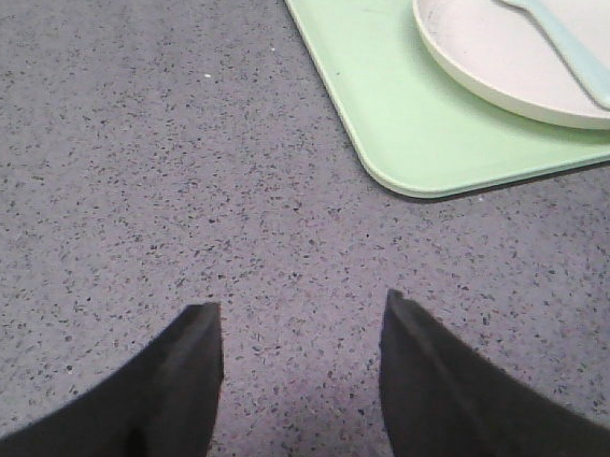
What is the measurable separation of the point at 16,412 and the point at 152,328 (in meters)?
0.060

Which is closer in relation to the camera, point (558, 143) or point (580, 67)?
point (558, 143)

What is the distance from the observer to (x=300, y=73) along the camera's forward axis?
345 mm

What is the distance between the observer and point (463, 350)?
92 millimetres

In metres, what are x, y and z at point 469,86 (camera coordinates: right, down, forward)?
(0.099, -0.085, 0.317)

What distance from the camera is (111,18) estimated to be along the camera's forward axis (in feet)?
1.227

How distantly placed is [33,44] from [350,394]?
0.308m

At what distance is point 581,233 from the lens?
27.7cm

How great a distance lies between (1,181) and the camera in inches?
11.16

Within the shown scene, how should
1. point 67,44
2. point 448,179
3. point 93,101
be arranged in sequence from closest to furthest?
1. point 448,179
2. point 93,101
3. point 67,44

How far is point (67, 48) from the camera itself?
35.3 cm

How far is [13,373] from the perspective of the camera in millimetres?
223

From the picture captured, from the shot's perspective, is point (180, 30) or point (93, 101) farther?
point (180, 30)

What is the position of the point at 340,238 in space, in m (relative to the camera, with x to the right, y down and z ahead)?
(0.018, 0.005, 0.270)

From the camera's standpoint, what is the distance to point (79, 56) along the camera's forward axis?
0.348m

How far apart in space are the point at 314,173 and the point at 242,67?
10.4cm

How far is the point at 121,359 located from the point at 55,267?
6.1cm

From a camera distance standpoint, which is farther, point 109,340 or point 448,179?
point 448,179

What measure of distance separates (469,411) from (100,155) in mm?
269

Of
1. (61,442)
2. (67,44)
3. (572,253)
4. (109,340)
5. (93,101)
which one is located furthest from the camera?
(67,44)

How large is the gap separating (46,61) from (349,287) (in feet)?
0.825

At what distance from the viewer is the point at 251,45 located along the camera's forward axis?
0.361 meters

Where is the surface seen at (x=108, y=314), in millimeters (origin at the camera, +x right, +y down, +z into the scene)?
(-89, 39, 240)
